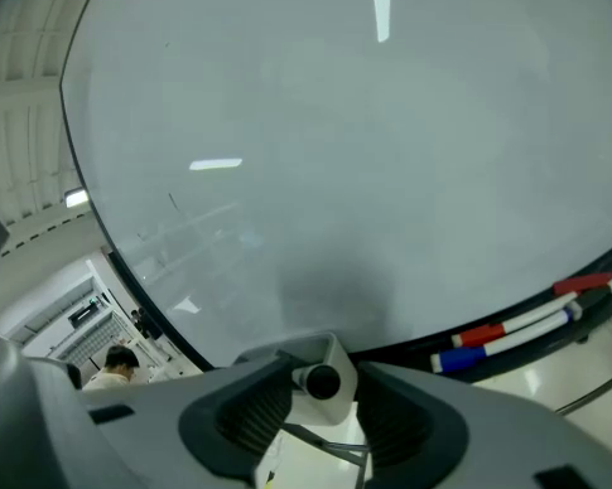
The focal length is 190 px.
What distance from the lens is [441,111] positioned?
0.08 metres

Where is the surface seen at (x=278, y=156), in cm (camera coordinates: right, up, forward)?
(-1.9, 5.7, 12.0)

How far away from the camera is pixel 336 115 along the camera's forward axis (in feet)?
0.32

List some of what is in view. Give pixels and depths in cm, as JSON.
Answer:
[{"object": "marker", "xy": [322, 383], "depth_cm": 7.7}]

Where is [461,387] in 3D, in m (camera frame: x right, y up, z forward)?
(0.064, -0.059, 0.051)

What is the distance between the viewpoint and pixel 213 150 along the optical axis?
0.14 meters

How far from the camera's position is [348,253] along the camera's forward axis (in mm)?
130

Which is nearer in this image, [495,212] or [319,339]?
[495,212]

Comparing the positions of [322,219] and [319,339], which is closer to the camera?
[322,219]

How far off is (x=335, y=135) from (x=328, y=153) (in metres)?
0.01

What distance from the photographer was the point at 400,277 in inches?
4.81

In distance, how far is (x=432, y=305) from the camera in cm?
12.1

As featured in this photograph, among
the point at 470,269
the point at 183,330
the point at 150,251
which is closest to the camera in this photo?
the point at 470,269

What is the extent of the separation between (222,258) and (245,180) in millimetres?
82

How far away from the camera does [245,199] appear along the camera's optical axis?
142mm

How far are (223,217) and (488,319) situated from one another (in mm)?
235

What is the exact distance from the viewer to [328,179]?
0.12 m

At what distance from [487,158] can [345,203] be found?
8.9cm
